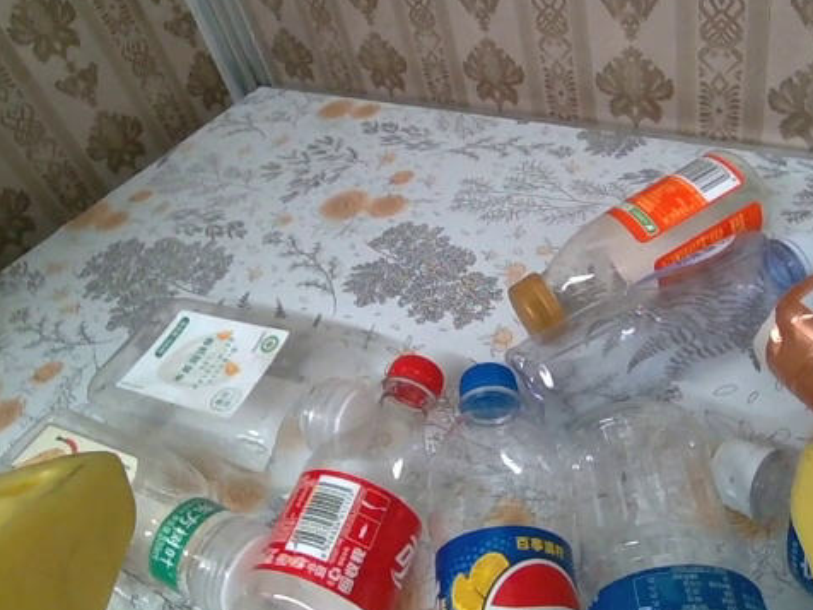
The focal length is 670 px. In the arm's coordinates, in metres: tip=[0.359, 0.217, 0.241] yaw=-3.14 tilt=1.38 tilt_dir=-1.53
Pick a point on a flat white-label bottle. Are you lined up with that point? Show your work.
Flat white-label bottle: pixel (209, 371)
Where the gripper would land if lowered vertically: below the image
Error right in the image ≈ -0.178 m
Error up in the image ≈ 0.198 m
Image right, in the arm's axes = (cos(yaw), sin(yaw)) = (cos(-3.14), sin(-3.14)) = (-1.000, -0.002)
Image up, in the arm's axes = (-sin(yaw), cos(yaw)) = (0.002, -1.000)
Move = error right × image right + error up × image up = -0.178 × (-1.000, -0.002) + 0.198 × (0.002, -1.000) = (0.178, -0.198) m
Goal = tip + move = (0.359, 0.217) + (0.178, -0.198) = (0.537, 0.019) m
Length of the move = √(0.178² + (-0.198)²) = 0.266 m
Lined up (within 0.02 m)? 0.266 ≥ 0.02, so no
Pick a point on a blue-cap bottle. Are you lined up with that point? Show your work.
Blue-cap bottle: pixel (492, 568)
Where the gripper would land if lowered vertically: below the image
Error right in the image ≈ -0.023 m
Error up in the image ≈ 0.068 m
Image right, in the arm's axes = (cos(yaw), sin(yaw)) = (cos(-3.14), sin(-3.14)) = (-1.000, -0.002)
Image up, in the arm's axes = (-sin(yaw), cos(yaw)) = (0.002, -1.000)
Move = error right × image right + error up × image up = -0.023 × (-1.000, -0.002) + 0.068 × (0.002, -1.000) = (0.023, -0.068) m
Goal = tip + move = (0.359, 0.217) + (0.023, -0.068) = (0.382, 0.149) m
Length of the move = √(0.023² + (-0.068)²) = 0.072 m
Lined up (within 0.02 m)? 0.072 ≥ 0.02, so no
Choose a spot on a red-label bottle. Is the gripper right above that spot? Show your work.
Red-label bottle: pixel (339, 533)
Where the gripper would land if lowered vertically: below the image
Error right in the image ≈ -0.086 m
Error up in the image ≈ 0.089 m
Image right, in the arm's axes = (cos(yaw), sin(yaw)) = (cos(-3.14), sin(-3.14)) = (-1.000, -0.002)
Image up, in the arm's axes = (-sin(yaw), cos(yaw)) = (0.002, -1.000)
Move = error right × image right + error up × image up = -0.086 × (-1.000, -0.002) + 0.089 × (0.002, -1.000) = (0.086, -0.089) m
Goal = tip + move = (0.359, 0.217) + (0.086, -0.089) = (0.445, 0.128) m
Length of the move = √(0.086² + (-0.089)²) = 0.124 m
Lined up (within 0.02 m)? 0.124 ≥ 0.02, so no
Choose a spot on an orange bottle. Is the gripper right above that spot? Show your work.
Orange bottle: pixel (655, 234)
Where the gripper would land if lowered vertically: below the image
Error right in the image ≈ 0.078 m
Error up in the image ≈ 0.242 m
Image right, in the arm's axes = (cos(yaw), sin(yaw)) = (cos(-3.14), sin(-3.14)) = (-1.000, -0.002)
Image up, in the arm's axes = (-sin(yaw), cos(yaw)) = (0.002, -1.000)
Move = error right × image right + error up × image up = 0.078 × (-1.000, -0.002) + 0.242 × (0.002, -1.000) = (-0.078, -0.242) m
Goal = tip + move = (0.359, 0.217) + (-0.078, -0.242) = (0.281, -0.025) m
Length of the move = √((-0.078)² + (-0.242)²) = 0.254 m
Lined up (within 0.02 m)? 0.254 ≥ 0.02, so no
